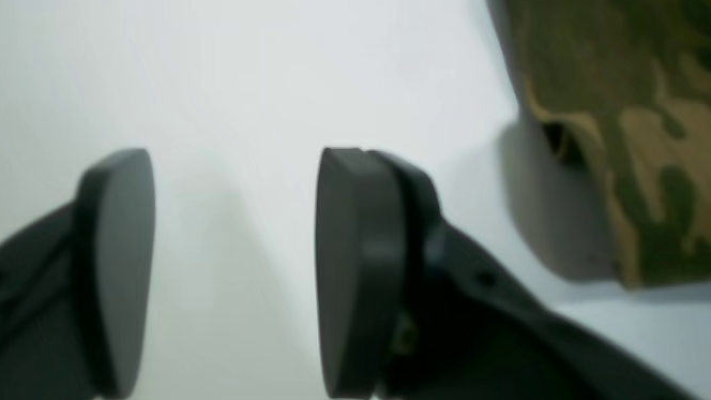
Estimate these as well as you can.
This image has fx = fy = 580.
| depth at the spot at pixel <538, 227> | 19.9 centimeters |
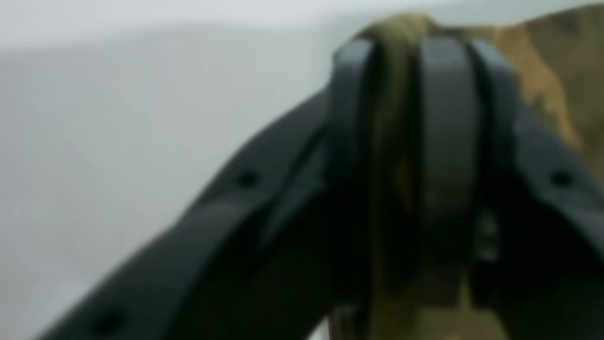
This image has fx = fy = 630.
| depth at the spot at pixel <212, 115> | 17.5 centimeters |
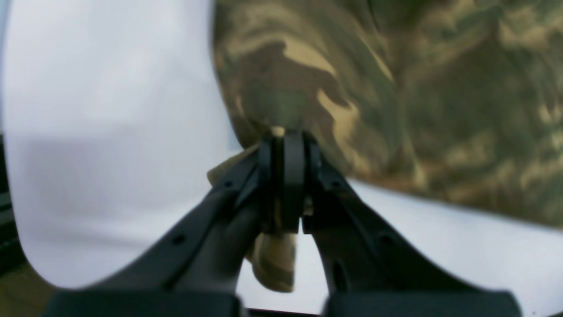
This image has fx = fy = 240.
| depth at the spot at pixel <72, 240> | 23.0 centimeters |
